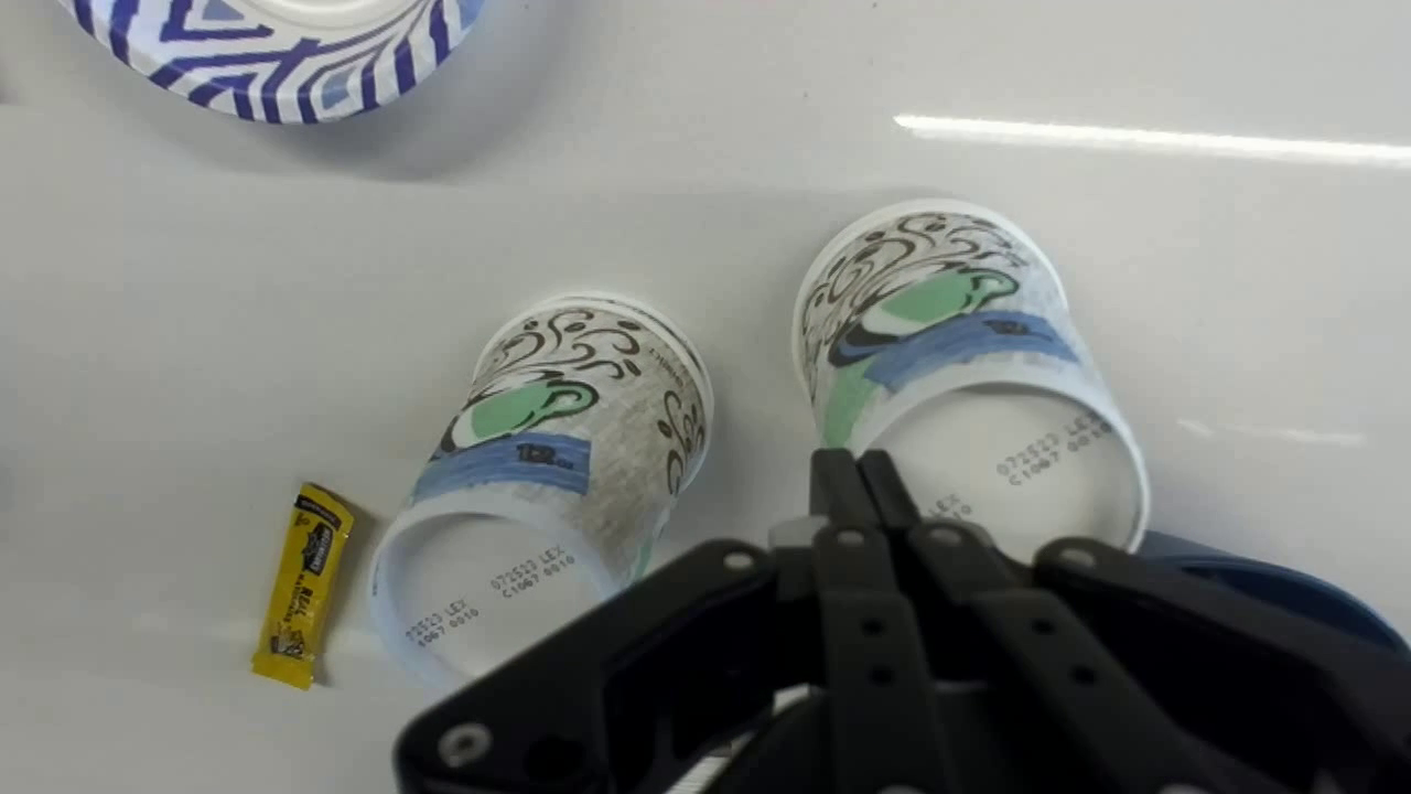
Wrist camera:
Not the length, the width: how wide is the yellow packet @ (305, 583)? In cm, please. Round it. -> 3cm
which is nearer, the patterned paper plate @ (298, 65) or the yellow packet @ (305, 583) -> the patterned paper plate
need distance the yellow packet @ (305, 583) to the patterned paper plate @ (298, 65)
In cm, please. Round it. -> 22cm
